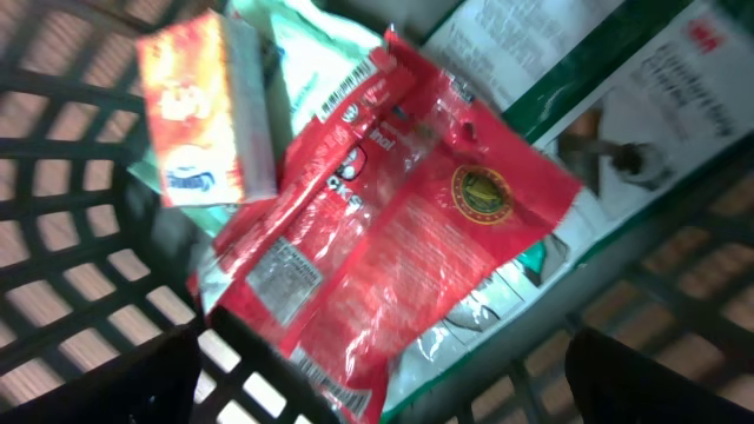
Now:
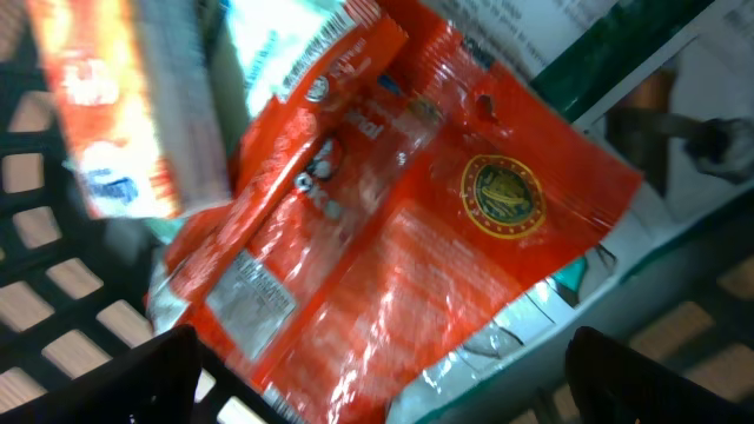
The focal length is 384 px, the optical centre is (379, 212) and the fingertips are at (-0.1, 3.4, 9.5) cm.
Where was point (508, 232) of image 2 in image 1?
[486, 219]
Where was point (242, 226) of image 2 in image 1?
[284, 214]
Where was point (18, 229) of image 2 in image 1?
[88, 220]
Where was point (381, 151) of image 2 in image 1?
[393, 159]
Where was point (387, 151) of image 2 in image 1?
[397, 159]
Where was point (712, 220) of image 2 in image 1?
[636, 219]
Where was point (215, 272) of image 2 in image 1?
[257, 253]
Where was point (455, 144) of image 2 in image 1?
[446, 156]
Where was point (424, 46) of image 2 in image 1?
[425, 86]
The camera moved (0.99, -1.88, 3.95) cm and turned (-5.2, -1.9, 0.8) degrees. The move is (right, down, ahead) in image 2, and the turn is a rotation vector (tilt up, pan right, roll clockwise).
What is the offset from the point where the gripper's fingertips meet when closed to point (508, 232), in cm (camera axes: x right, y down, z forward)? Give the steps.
Same point in image 1: (486, 219)
Lens distortion: small
Without the rotation = (486, 219) rotated by (5.2, 1.9, -0.8) degrees = (500, 182)
Disparity in y = 182 − 232 = -50 px
Pixels from centre = 182 − 212 = -30 px
Depth = (focal length × move down − pixels from centre × move ahead) / disparity = (384 × (-1.88) − (-30) × 3.95) / (-50) = (-721.92 − (-118.5)) / (-50) = -603.42 / (-50) = 12.1 cm
Right of the camera = (x − centre x) × depth / focal length = (508 − 379) × 12.1 / 384 = 4.1 cm
Down from the camera = (y − centre y) × depth / focal length = (232 − 212) × 12.1 / 384 = 0.6 cm
Offset = (right, down, depth) − fingertips = (4.1, 0.6, 12.1) − (-0.1, 3.4, 9.5) = (4.2, -2.8, 2.6) cm
Would closing now pinch that exact spot? no
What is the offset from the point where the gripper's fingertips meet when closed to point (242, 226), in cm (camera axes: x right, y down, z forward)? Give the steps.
Same point in image 1: (284, 214)
Lens distortion: small
Without the rotation = (284, 214) rotated by (5.2, 1.9, -0.8) degrees = (297, 180)
Disparity in x = 297 − 242 = 55 px
Pixels from centre = 297 − 379 = -82 px
Depth = (focal length × move right − pixels from centre × move ahead) / disparity = (384 × 0.99 − (-82) × 3.95) / 55 = (380.16 − (-323.9)) / 55 = 704.06 / 55 = 12.8 cm
Right of the camera = (x − centre x) × depth / focal length = (242 − 379) × 12.8 / 384 = -4.6 cm
Down from the camera = (y − centre y) × depth / focal length = (226 − 212) × 12.8 / 384 = 0.5 cm
Offset = (right, down, depth) − fingertips = (-4.6, 0.5, 12.8) − (-0.1, 3.4, 9.5) = (-4.5, -2.9, 3.3) cm
Would closing now pinch that exact spot? no
